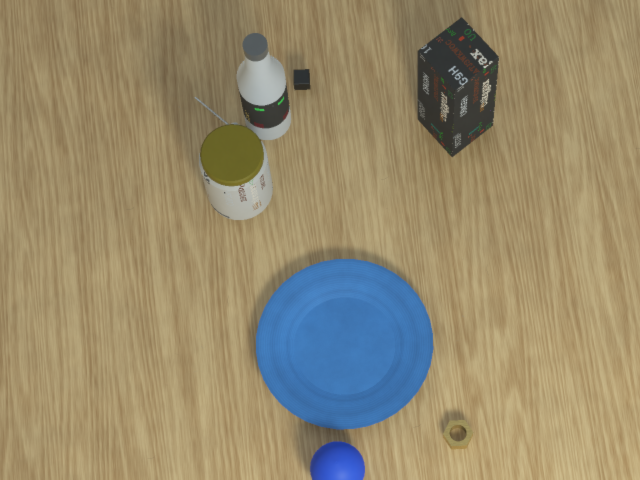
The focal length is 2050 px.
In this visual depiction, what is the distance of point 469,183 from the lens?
103.59 inches

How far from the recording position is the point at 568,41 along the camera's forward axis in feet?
8.83

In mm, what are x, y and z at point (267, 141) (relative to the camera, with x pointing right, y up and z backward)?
(-68, 128, -2663)

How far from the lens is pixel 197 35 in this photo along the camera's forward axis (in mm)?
2717

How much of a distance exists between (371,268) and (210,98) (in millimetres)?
321

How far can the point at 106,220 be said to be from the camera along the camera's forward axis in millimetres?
2637

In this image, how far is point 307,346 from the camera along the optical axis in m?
2.56

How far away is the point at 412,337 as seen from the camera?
2555 mm

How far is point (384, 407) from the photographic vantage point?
2.52m

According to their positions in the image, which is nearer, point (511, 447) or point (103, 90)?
point (511, 447)

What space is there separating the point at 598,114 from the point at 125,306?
0.66m

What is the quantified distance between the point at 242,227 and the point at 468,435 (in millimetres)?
397

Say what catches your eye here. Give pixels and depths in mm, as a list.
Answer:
- ball (337,462): 2450 mm
- nut (462,426): 2511 mm

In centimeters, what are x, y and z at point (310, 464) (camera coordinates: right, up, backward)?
(-1.1, -27.1, -248.0)

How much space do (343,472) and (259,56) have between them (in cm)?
50.7

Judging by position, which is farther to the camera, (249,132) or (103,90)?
(103,90)

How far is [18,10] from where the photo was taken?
2.74 m
